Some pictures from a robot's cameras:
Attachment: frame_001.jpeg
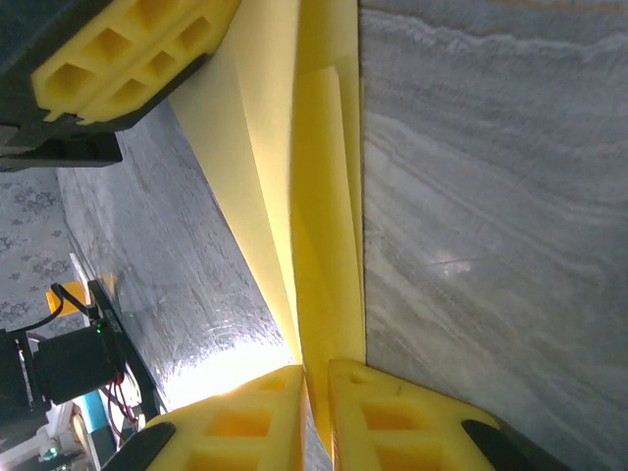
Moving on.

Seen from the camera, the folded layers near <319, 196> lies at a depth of 87 mm.
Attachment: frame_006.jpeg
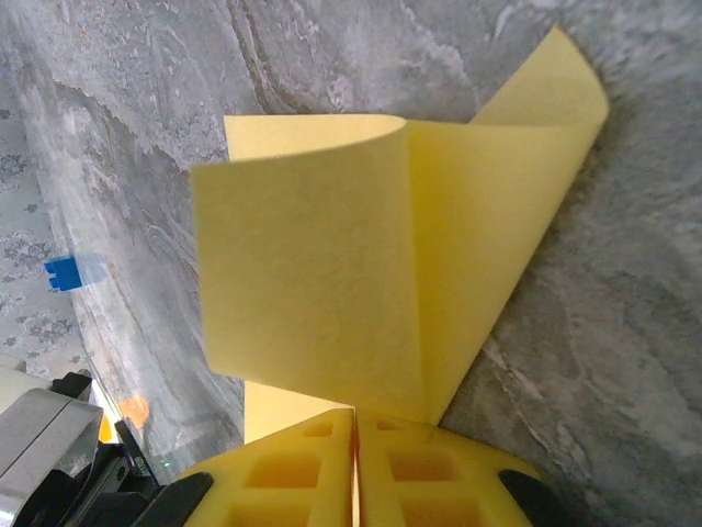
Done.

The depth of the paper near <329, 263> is 75 mm.
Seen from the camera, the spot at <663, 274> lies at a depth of 46 mm.
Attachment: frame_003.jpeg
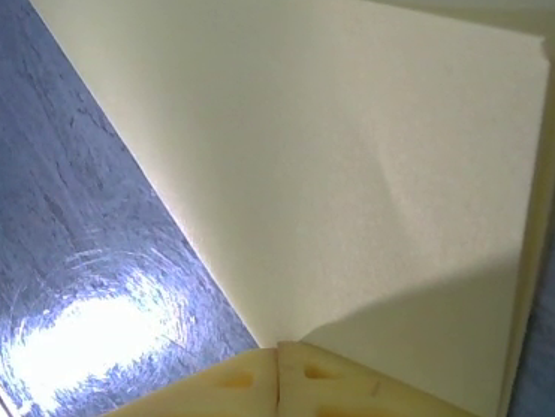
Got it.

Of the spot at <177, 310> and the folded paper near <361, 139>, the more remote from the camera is the spot at <177, 310>.
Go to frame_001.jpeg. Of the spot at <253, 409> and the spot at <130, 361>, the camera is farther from the spot at <130, 361>.
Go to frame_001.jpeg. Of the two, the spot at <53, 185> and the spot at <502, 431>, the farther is the spot at <53, 185>.
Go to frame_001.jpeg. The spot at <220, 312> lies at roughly 157 mm from the camera.
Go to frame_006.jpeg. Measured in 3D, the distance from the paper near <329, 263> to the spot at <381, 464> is 33 mm.
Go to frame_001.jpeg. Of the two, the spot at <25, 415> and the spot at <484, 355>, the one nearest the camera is the spot at <484, 355>.
